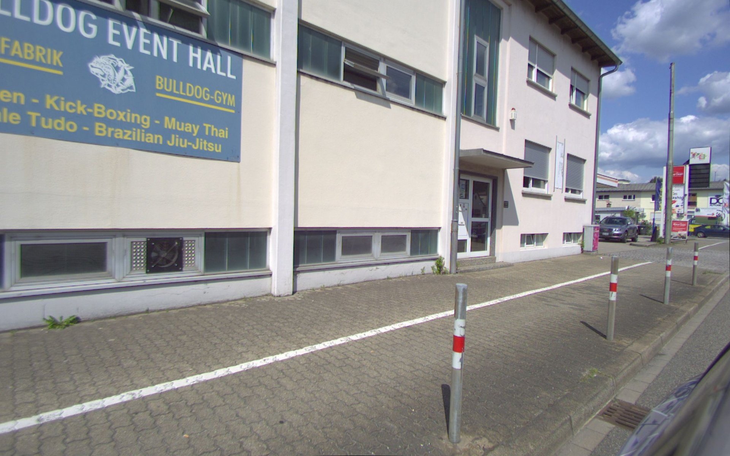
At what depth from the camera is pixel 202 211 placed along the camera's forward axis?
5.13 meters

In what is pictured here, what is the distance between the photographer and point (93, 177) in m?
4.33

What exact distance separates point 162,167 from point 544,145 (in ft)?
37.5

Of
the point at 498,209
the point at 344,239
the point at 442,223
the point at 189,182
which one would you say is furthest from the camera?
the point at 498,209

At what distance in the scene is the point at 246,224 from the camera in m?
5.55

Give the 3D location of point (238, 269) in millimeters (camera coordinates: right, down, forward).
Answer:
(-1791, 644, 5549)

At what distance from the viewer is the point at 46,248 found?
161 inches

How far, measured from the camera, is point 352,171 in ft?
22.4

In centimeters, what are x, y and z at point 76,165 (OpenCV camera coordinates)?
(-317, -63, 421)

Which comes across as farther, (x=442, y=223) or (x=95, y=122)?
(x=442, y=223)

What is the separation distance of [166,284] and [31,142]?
6.67 feet

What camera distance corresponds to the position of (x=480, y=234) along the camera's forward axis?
1085 centimetres

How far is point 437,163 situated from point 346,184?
8.73 feet

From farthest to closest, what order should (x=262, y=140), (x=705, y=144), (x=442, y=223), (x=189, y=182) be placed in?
(x=705, y=144)
(x=442, y=223)
(x=262, y=140)
(x=189, y=182)

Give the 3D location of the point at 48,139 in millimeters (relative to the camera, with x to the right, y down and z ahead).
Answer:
(-3335, -867, 4042)

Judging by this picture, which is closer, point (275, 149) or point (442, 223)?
point (275, 149)

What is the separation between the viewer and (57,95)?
4.05 metres

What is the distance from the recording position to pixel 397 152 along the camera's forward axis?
7.56 m

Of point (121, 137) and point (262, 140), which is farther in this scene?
point (262, 140)

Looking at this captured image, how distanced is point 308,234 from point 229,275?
1462 mm

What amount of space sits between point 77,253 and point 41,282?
1.39 feet

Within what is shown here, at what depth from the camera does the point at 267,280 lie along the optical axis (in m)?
5.78

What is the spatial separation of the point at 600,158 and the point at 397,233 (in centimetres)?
1181
